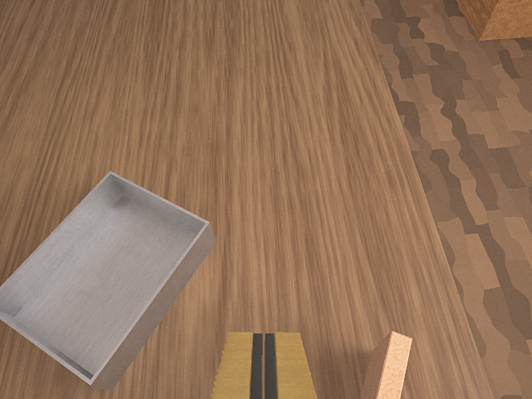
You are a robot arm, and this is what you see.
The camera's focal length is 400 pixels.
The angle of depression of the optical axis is 58°.
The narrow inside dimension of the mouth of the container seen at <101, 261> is 10 cm.
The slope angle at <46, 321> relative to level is 0°.
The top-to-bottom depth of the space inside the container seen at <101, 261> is 4 cm.
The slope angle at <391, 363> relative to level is 0°.
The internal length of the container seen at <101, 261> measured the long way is 14 cm.
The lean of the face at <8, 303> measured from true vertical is 0°.
